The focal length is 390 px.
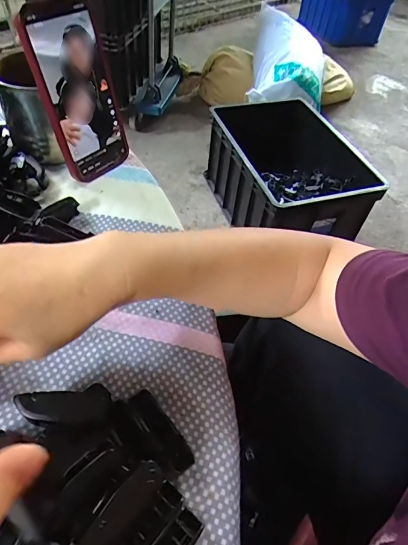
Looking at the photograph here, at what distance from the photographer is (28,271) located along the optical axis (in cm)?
22.1

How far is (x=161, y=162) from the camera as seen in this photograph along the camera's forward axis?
189.9 centimetres

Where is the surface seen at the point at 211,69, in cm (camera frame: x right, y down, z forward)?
(4.5, -122.2, 232.1)

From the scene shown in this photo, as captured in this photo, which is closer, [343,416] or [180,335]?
[180,335]

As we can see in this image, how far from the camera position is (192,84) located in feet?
7.09

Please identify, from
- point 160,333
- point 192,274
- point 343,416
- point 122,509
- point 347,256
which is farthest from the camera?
point 343,416

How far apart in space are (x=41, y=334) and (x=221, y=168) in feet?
4.67

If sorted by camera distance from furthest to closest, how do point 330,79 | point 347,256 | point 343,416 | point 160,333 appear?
point 330,79
point 343,416
point 347,256
point 160,333

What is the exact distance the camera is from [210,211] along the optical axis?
5.457ft

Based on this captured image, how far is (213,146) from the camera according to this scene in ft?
5.30

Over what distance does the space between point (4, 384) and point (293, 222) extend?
112.3 centimetres

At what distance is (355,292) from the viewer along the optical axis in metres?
0.29

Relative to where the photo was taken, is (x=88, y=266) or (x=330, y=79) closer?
(x=88, y=266)

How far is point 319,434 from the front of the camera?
1.352 ft

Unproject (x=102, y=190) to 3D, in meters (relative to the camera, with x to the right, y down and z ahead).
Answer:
(-0.106, -0.086, 0.405)

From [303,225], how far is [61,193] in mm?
1045

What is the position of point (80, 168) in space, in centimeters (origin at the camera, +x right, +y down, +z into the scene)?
(-12.9, -10.9, 40.6)

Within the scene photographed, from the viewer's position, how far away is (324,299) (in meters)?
0.34

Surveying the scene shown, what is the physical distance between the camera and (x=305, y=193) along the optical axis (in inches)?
53.66

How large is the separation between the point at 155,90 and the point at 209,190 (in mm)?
673

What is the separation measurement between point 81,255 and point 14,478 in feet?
0.39

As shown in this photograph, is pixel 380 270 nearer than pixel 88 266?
No

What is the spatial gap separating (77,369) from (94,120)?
256 millimetres
